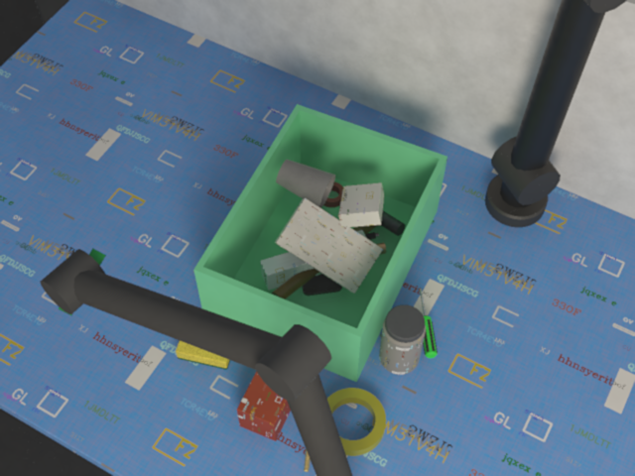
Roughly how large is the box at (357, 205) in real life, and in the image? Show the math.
True span ≈ 7.4 cm
Opposite edges: (341, 207), (382, 203)
Span in the image = √((382 - 341)² + (207 - 203)²) = 41 px
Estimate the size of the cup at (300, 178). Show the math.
True span ≈ 9.7 cm
Opposite edges: (280, 168), (328, 192)
Span in the image = √((328 - 280)² + (192 - 168)²) = 54 px
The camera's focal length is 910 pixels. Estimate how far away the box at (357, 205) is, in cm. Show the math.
Depth = focal length × true span / span in the image = 910 × 7.4 / 41 = 164.2 cm
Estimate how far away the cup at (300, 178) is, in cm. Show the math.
Depth = focal length × true span / span in the image = 910 × 9.7 / 54 = 163.5 cm
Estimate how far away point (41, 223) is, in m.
1.761
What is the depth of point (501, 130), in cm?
177.4
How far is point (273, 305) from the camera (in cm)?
148.4
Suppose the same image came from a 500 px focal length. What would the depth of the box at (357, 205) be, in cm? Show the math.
Depth = focal length × true span / span in the image = 500 × 7.4 / 41 = 90.2 cm
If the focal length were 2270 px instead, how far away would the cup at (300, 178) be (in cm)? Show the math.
Depth = focal length × true span / span in the image = 2270 × 9.7 / 54 = 407.8 cm
